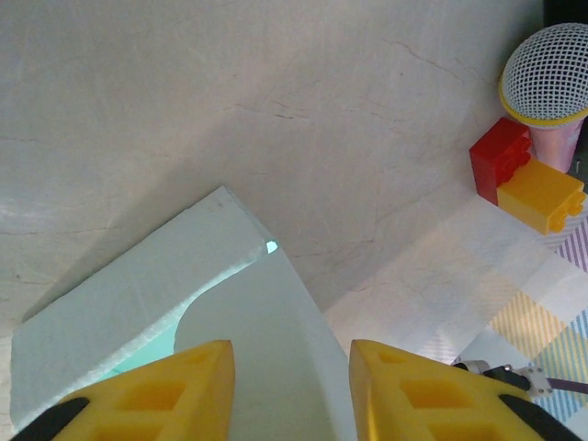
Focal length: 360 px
Input: Which one is deeper in the image, the spot at <102, 267> or the spot at <415, 271>?
Output: The spot at <415, 271>.
Input: Which of these two is further from the camera: the spot at <406, 35>, the spot at <209, 352>?
Output: The spot at <406, 35>.
Input: Straight-line distance, the spot at <209, 352> to the spot at <373, 73>?
Output: 5.4 in.
Input: Camera distance of the spot at <455, 389>?
Output: 2.6 in.
Input: In this picture, how far from the camera is the spot at <564, 130>?
Output: 8.8 in.
Input: camera to the spot at <373, 73> distance pls
Output: 6.3 in.
